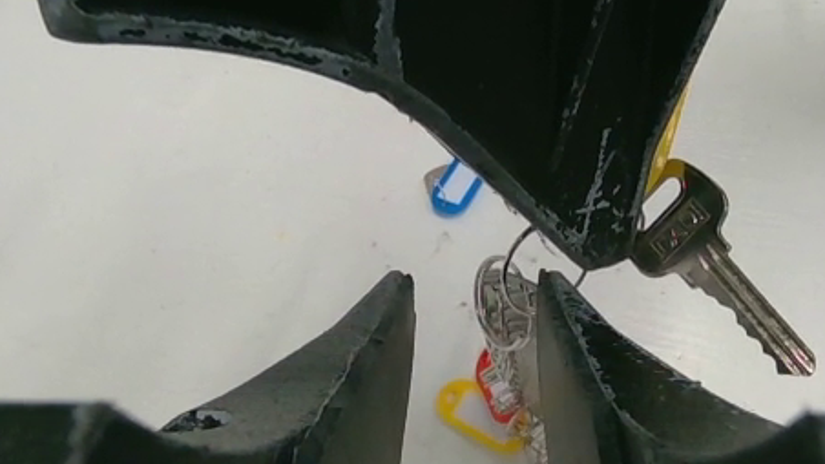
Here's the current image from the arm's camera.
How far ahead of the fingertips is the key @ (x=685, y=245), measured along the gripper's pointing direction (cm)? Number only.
0.8
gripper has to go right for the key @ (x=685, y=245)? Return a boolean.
True
